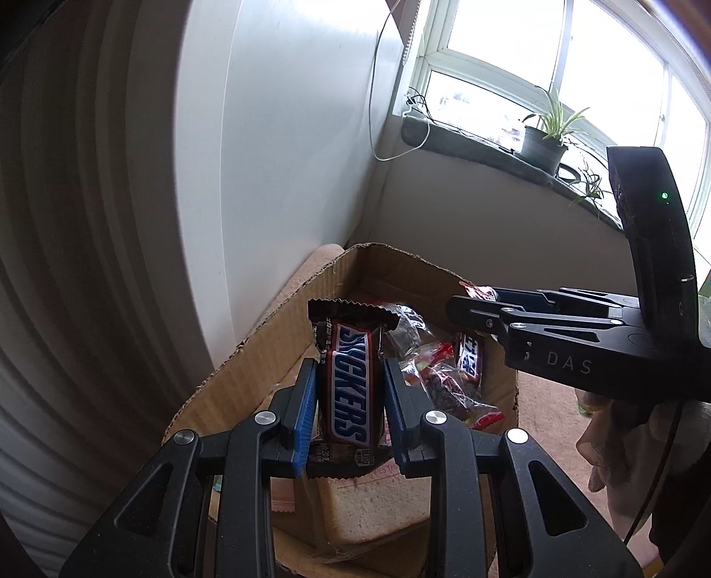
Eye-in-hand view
- Find the difference in distance from the camera, the surface at (269, 229) versus the surface at (180, 295). Give it in inches. Format: JSON
- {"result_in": 3.6}
- Not the pixel distance, the real one: how far is the potted plant at (546, 138) from the open cardboard box at (267, 339)? Give it in inches. Format: JSON
- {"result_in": 32.7}
- What distance separates the potted plant at (546, 138) from the camera? Give it in inches. Format: JSON
- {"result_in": 20.3}
